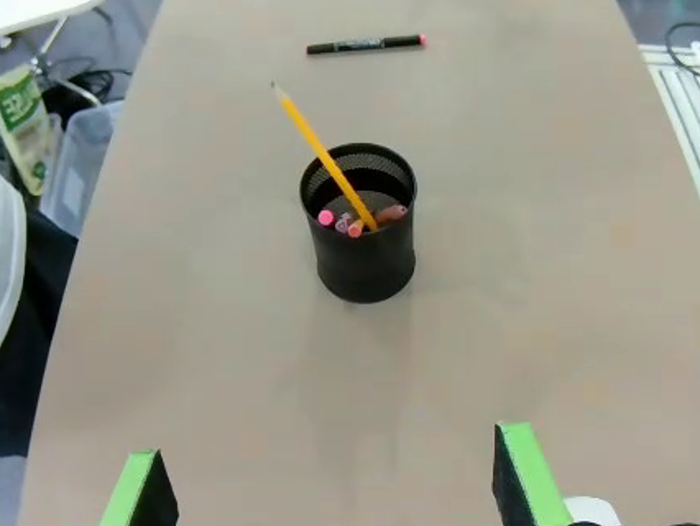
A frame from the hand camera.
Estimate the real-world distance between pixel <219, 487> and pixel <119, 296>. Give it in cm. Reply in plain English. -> roughly 19.8 cm
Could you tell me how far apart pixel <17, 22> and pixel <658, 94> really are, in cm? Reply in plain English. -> Close to 90.7 cm.
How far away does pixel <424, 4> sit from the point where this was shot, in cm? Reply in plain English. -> Pixel <424, 4> sits about 68.3 cm away.
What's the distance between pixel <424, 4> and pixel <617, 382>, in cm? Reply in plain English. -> Around 49.6 cm, point to point.
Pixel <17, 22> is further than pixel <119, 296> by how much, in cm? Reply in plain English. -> Roughly 28.2 cm.
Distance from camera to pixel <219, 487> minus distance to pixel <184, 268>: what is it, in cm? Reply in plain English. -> -10.1 cm.
